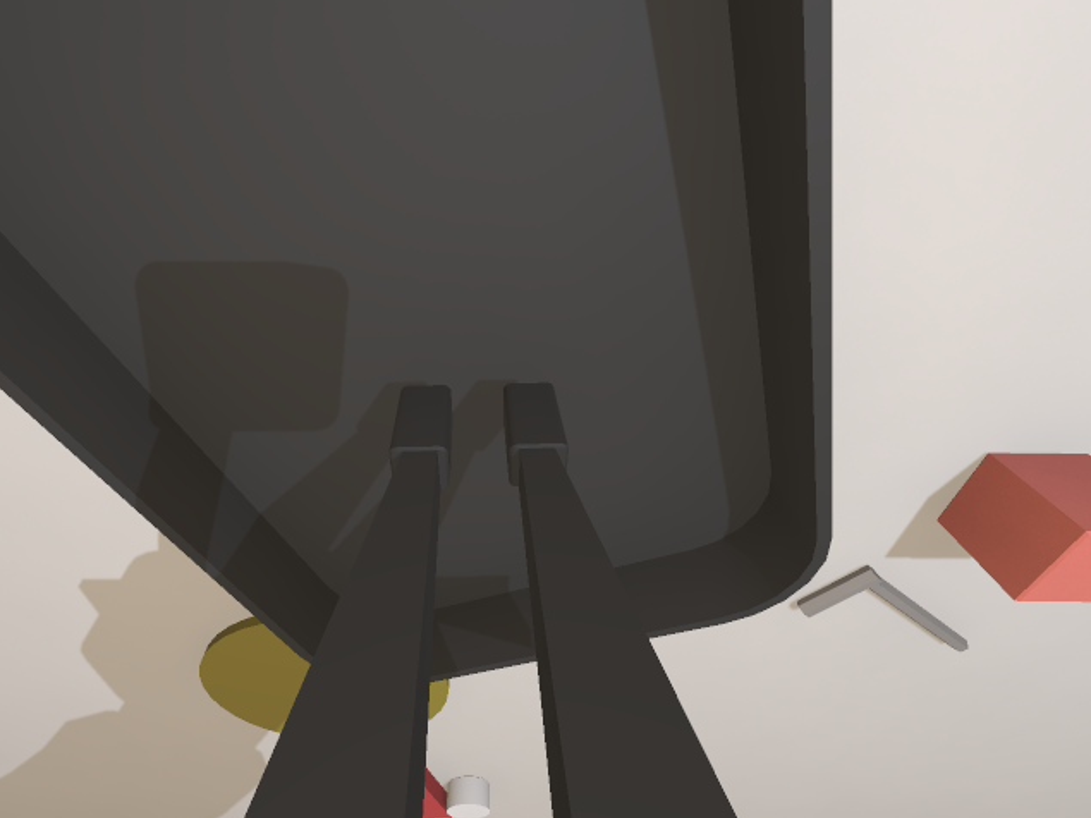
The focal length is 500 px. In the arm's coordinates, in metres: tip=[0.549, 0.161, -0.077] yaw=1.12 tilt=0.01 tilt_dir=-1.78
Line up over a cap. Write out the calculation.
Cap: at (468, 798)
Going straight down, the gripper lands at: (477, 367)
Gap right in the picture ≈ -0.010 m
Gap up in the picture ≈ -0.258 m
Picture right, in the arm's axes = (cos(yaw), sin(yaw)) = (cos(1.12), sin(1.12)) = (0.436, 0.900)
Picture up, in the arm's axes = (-sin(yaw), cos(yaw)) = (-0.900, 0.436)
Move = gap right × picture right + gap up × picture up = -0.010 × (0.436, 0.900) + (-0.258) × (-0.900, 0.436) = (0.228, -0.121) m
Target = tip + move = (0.549, 0.161) + (0.228, -0.121) = (0.777, 0.040) m
Length of the move = √(0.228² + (-0.121)²) = 0.258 m
Lined up to begin with (within 0.02 m)? 0.258 ≥ 0.02, so no
